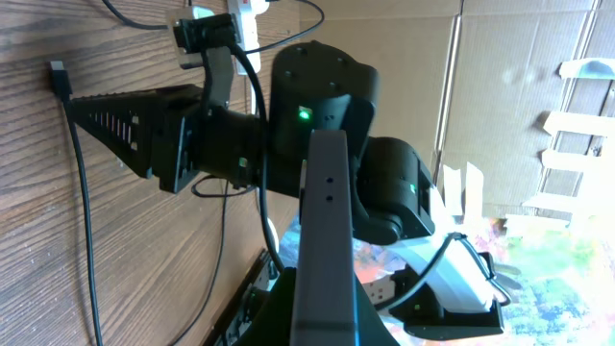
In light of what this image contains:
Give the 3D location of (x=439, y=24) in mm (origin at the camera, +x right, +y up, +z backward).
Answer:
(357, 406, -843)

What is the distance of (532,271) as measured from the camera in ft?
3.420

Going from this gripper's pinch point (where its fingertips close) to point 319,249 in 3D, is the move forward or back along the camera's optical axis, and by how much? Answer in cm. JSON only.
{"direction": "back", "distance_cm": 1.8}

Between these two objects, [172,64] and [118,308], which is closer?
[118,308]

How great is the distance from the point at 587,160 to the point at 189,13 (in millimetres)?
1094

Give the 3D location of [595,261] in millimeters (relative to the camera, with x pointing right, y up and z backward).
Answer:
(907, -279, -978)

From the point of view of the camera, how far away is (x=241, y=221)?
0.636 m

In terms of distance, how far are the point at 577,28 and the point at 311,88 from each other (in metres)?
0.945

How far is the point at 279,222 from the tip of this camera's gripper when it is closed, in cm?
77.7

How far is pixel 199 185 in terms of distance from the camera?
1.579 ft

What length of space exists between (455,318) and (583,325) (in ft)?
3.612

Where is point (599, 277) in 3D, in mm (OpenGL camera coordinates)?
(932, -332, -993)

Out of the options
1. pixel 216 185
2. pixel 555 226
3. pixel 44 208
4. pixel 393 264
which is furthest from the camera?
pixel 393 264

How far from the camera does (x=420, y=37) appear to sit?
86.5 centimetres

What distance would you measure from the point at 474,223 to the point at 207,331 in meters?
0.884

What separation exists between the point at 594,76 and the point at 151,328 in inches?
43.92

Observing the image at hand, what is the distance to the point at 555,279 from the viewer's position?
1.032 m

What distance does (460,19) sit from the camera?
827mm

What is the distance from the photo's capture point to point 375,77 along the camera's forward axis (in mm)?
202

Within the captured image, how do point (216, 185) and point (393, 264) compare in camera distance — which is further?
point (393, 264)

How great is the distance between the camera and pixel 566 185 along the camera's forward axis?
0.914m

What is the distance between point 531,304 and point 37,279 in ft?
4.469

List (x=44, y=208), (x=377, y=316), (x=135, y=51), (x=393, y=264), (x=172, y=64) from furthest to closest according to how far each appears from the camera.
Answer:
(x=393, y=264), (x=172, y=64), (x=135, y=51), (x=44, y=208), (x=377, y=316)

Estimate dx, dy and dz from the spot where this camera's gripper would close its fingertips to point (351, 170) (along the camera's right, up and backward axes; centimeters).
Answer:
(3.2, 3.6, -12.9)

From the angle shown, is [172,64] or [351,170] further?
[172,64]

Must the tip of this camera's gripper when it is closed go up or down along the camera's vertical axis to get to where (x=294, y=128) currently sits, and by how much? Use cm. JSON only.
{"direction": "up", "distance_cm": 6.3}

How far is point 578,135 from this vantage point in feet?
2.810
